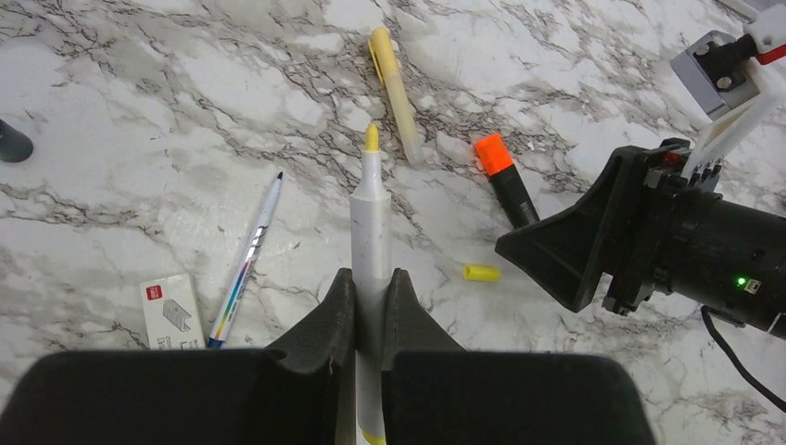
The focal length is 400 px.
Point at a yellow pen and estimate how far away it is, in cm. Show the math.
Location: (386, 64)
Edges: (375, 29), (417, 164)
Span in pixels = sqrt((417 - 375)^2 + (164 - 29)^2) = 141 px
Real span: about 11.8 cm
Distance from the camera = focal length * real span / span in pixels = 400 * 11.8 / 141 = 33.5 cm
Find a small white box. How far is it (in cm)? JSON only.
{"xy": [172, 324], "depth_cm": 25.7}
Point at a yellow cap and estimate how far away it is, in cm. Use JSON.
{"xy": [475, 273], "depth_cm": 34.1}
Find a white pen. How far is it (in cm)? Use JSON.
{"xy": [369, 199], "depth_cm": 11.3}
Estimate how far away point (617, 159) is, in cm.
21.2
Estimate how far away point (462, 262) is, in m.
0.347
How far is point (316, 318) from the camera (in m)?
0.096
